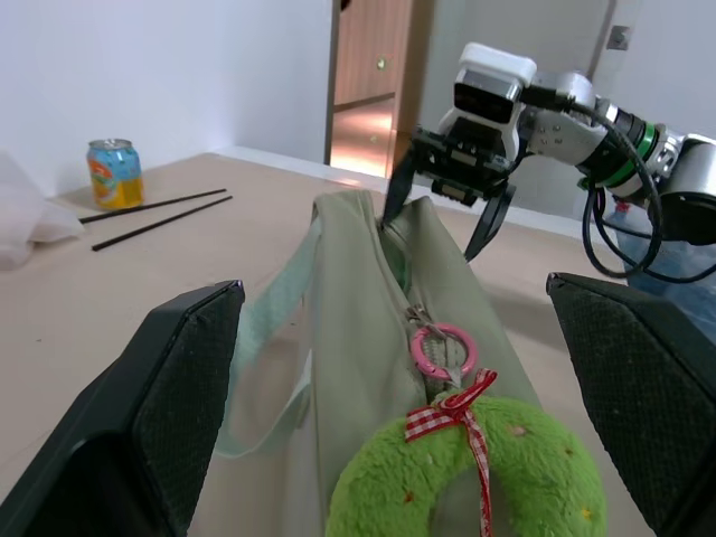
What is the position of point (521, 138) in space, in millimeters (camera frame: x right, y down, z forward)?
(127, -103, 353)

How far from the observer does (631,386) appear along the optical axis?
0.07 m

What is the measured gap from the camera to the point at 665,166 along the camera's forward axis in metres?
0.35

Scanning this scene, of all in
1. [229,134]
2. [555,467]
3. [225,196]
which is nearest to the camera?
[555,467]

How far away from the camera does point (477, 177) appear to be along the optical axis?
0.33 meters

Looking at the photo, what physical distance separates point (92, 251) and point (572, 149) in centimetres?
48.8

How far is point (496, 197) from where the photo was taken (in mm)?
322

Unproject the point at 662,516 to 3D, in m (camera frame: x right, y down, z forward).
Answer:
(0.044, 0.037, 0.064)

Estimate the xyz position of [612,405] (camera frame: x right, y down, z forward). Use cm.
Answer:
(4.4, 2.5, 7.7)

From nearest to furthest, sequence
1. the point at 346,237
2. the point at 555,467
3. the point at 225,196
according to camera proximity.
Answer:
the point at 555,467, the point at 346,237, the point at 225,196

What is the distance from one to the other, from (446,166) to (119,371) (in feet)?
0.98

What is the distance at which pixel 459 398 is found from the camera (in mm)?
148

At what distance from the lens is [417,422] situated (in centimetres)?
14.5

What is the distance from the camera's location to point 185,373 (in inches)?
2.74

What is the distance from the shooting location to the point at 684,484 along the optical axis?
61 millimetres

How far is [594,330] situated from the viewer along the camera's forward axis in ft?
0.28

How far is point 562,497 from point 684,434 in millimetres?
86

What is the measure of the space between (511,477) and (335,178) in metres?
0.71

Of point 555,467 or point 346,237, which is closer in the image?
point 555,467

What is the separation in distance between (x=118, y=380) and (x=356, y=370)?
133 millimetres

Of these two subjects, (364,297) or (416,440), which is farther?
(364,297)

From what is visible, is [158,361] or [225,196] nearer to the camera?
[158,361]

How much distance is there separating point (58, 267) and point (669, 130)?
57.4cm
